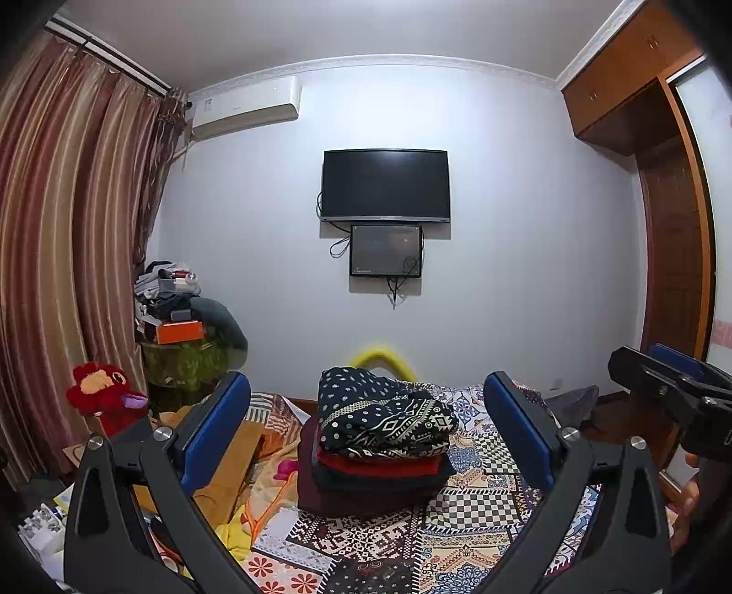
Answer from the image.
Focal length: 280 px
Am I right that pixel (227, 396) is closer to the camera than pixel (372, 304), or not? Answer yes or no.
Yes.
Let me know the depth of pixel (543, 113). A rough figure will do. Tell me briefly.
Approximately 1.4 metres.
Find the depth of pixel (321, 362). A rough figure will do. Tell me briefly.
I'd say 1.7 metres.
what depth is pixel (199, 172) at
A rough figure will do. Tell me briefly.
Roughly 1.7 metres.
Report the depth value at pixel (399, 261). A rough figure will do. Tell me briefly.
The camera is 1.6 metres from pixel (399, 261).
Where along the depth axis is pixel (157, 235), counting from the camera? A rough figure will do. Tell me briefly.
Around 1.7 metres.
